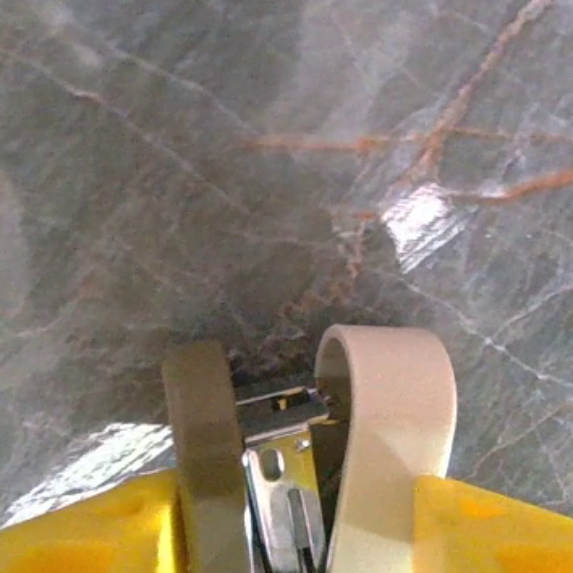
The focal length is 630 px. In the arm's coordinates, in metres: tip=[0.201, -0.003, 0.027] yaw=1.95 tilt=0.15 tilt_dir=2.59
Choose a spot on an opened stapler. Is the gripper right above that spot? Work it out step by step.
Opened stapler: pixel (288, 518)
Going straight down, the gripper lands at: (305, 506)
Offset right in the picture ≈ -0.003 m
Offset up in the picture ≈ 0.000 m
Picture right, in the arm's axes = (cos(yaw), sin(yaw)) = (cos(1.95), sin(1.95)) = (-0.370, 0.929)
Picture up, in the arm's axes = (-sin(yaw), cos(yaw)) = (-0.929, -0.370)
Move = offset right × picture right + offset up × picture up = -0.003 × (-0.370, 0.929) + 0.000 × (-0.929, -0.370) = (0.001, -0.003) m
New position = tip + move = (0.201, -0.003) + (0.001, -0.003) = (0.202, -0.006) m
Distance to move = √(0.001² + (-0.003)²) = 0.003 m
Lined up (within 0.02 m)? 0.003 < 0.02, so yes
